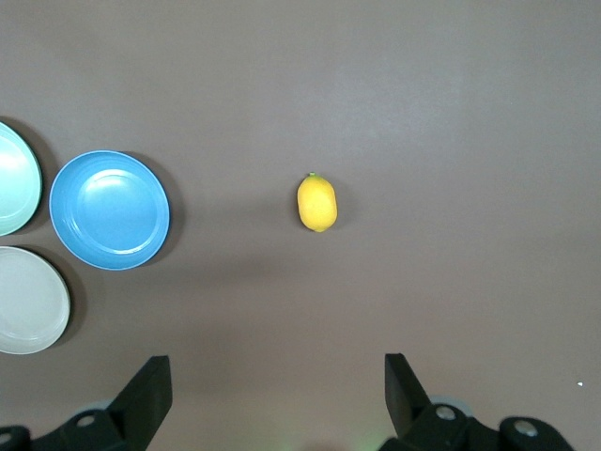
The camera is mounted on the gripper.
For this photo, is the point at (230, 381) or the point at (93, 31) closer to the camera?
The point at (93, 31)
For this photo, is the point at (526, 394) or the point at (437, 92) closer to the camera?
The point at (437, 92)
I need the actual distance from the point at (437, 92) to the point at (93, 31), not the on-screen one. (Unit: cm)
54.2 cm
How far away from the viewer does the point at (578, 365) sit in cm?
64.2 cm
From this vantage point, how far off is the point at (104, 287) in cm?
64.2 cm
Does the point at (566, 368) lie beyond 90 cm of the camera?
No
